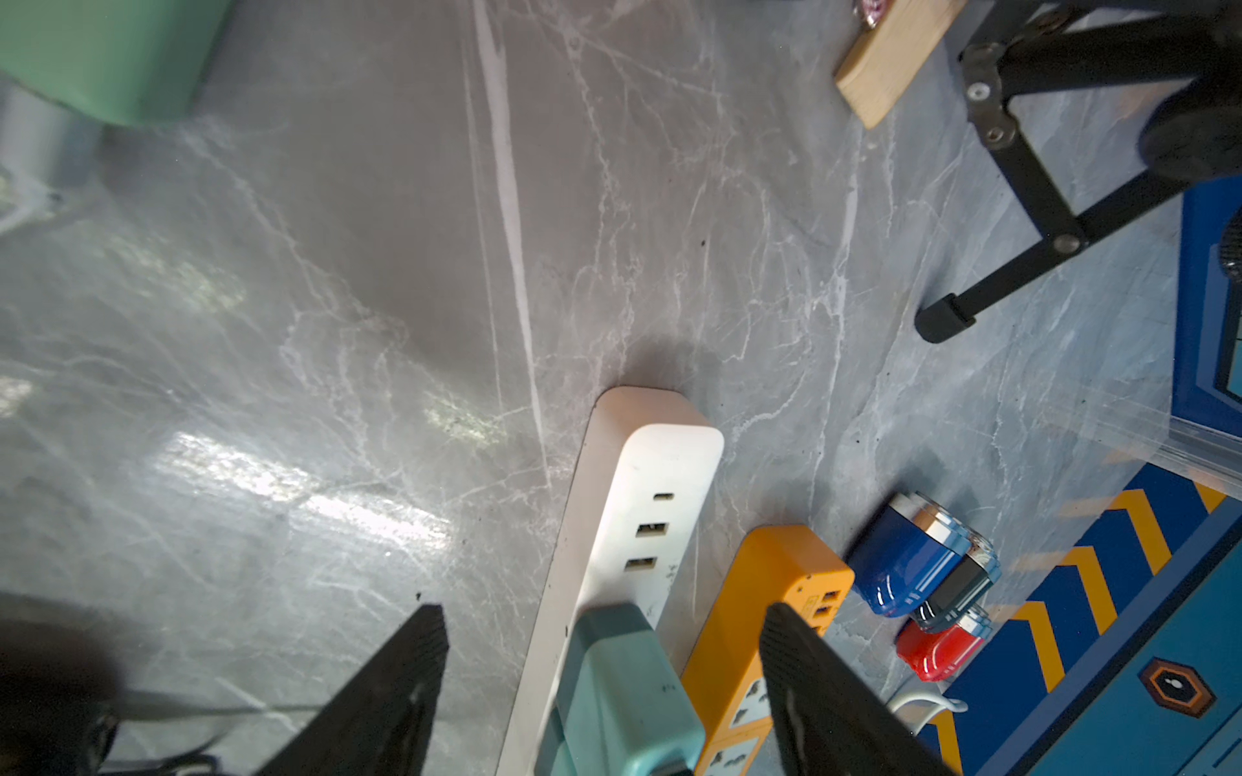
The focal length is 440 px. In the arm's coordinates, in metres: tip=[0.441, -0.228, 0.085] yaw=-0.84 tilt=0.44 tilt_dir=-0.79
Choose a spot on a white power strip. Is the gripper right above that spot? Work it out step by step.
White power strip: at (653, 448)
Going straight down, the gripper lands at: (526, 459)
Offset right in the picture ≈ 0.034 m
Offset up in the picture ≈ 0.010 m
Picture right, in the arm's axes = (cos(yaw), sin(yaw)) = (cos(-0.84), sin(-0.84)) = (0.667, -0.745)
Picture up, in the arm's axes = (-sin(yaw), cos(yaw)) = (0.745, 0.667)
Move = offset right × picture right + offset up × picture up = 0.034 × (0.667, -0.745) + 0.010 × (0.745, 0.667) = (0.030, -0.019) m
Target = tip + move = (0.441, -0.228) + (0.030, -0.019) = (0.471, -0.247) m
Distance to move = √(0.030² + (-0.019)²) = 0.036 m
Lined up (within 0.02 m)? 0.036 ≥ 0.02, so no
